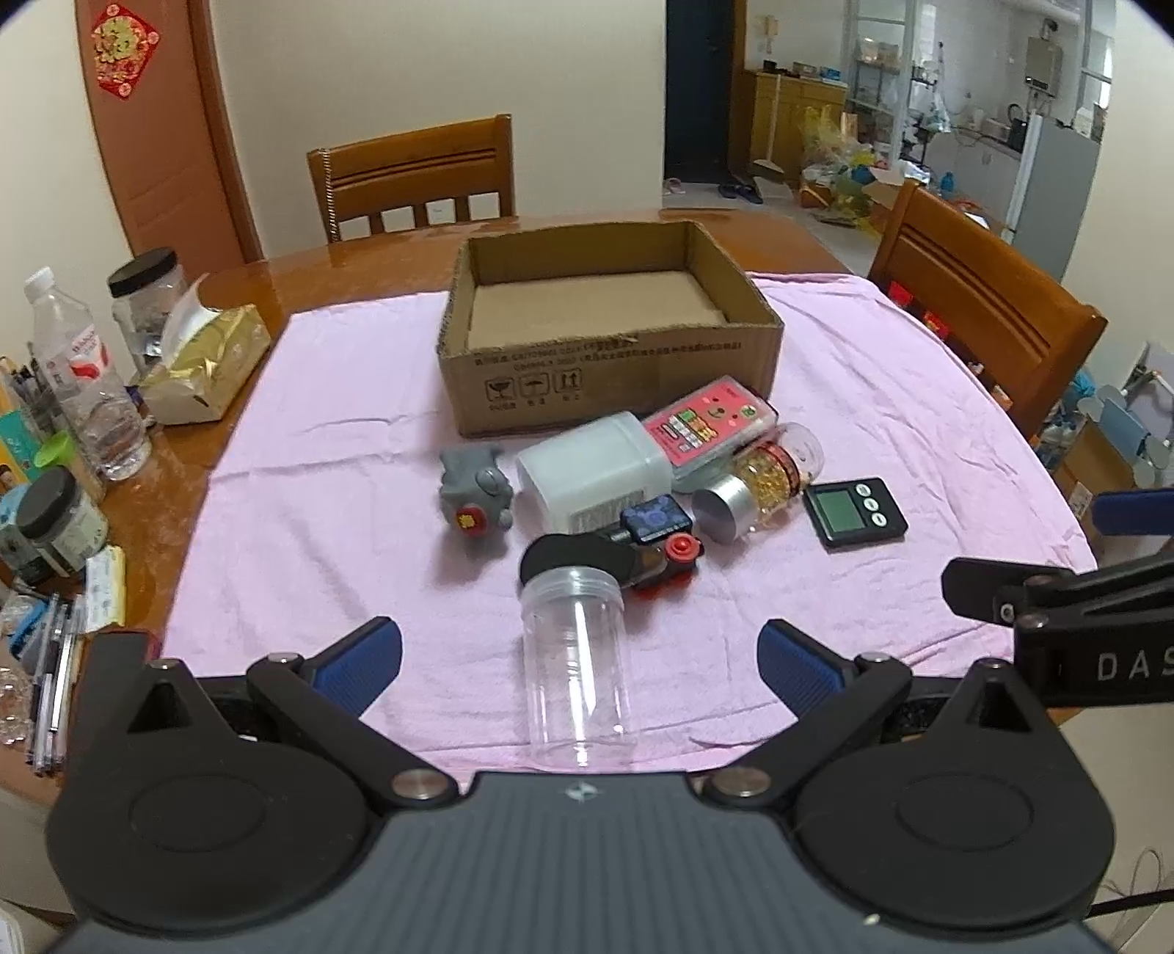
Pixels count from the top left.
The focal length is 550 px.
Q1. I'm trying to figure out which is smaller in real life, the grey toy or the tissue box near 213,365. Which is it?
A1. The grey toy.

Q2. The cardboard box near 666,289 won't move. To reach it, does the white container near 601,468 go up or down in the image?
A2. Up.

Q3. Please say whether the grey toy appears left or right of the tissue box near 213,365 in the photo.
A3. Right.

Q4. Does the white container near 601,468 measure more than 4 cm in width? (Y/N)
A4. Y.

